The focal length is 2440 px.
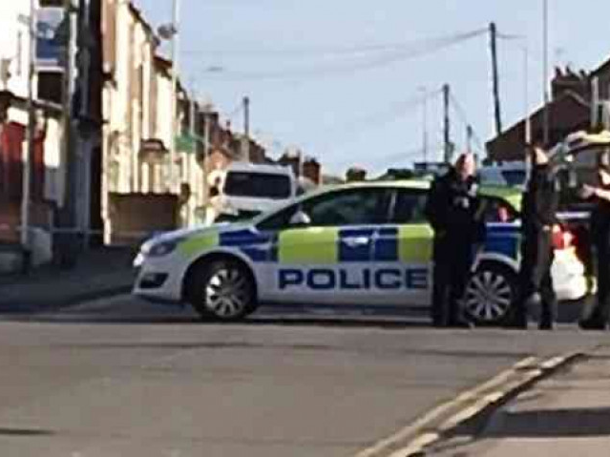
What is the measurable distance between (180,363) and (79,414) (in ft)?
12.7

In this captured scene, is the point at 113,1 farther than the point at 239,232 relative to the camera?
Yes

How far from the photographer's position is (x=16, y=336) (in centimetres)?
2225

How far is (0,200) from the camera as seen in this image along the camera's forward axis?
149 feet

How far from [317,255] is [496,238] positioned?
5.90ft

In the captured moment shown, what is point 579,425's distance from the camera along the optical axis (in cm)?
1431

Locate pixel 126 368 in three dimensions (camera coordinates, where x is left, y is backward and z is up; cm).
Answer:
(135, -1838, -106)

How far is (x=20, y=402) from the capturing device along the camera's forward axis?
15.9 meters

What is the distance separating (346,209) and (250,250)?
1.05m

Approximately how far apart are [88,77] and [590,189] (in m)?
38.8

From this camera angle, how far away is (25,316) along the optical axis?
26601 mm

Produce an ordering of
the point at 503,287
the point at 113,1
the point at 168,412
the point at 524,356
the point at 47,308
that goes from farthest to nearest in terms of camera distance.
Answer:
the point at 113,1
the point at 47,308
the point at 503,287
the point at 524,356
the point at 168,412

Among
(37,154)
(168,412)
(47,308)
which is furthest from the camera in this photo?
(37,154)

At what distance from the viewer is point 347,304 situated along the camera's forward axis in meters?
24.4

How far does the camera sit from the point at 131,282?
36070mm

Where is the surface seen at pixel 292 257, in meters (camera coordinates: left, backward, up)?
(0.12, -24.32, -0.29)

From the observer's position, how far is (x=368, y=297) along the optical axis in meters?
24.2

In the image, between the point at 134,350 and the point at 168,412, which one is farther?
the point at 134,350

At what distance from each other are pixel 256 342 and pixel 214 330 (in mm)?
1793

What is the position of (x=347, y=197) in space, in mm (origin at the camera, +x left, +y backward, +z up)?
(-432, -24535, 317)

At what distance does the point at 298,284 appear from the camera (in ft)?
79.9

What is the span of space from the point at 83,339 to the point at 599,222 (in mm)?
5251

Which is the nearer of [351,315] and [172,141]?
[351,315]
